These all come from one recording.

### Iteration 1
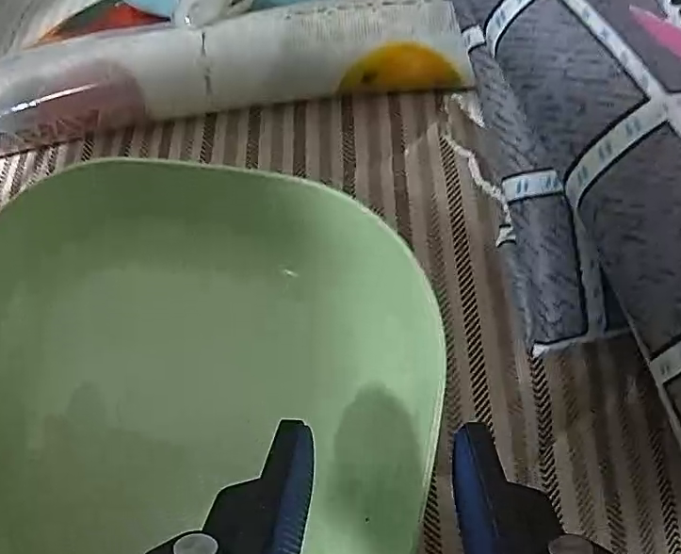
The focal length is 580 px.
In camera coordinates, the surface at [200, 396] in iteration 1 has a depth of fifteen centimetres.

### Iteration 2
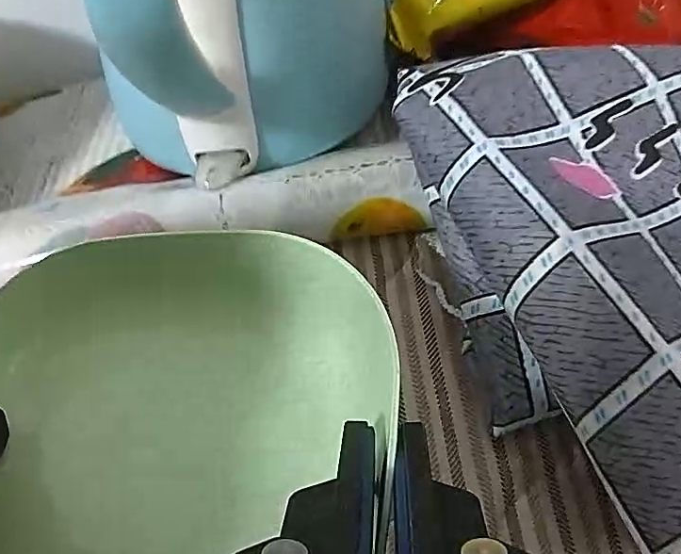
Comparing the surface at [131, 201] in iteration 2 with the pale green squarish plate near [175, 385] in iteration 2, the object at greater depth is the surface at [131, 201] in iteration 2.
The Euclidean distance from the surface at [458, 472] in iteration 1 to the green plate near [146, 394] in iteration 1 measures nine centimetres.
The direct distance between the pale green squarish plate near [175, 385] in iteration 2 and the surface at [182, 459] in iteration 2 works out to two centimetres.
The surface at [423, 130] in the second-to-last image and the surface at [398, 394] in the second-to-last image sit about nine centimetres from each other.
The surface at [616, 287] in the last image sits fourteen centimetres from the camera.
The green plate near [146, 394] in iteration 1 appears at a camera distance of fifteen centimetres.
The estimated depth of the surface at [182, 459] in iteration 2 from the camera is sixteen centimetres.
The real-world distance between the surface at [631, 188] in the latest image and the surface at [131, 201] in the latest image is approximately twenty centimetres.
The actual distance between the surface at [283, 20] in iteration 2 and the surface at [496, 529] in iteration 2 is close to twenty centimetres.
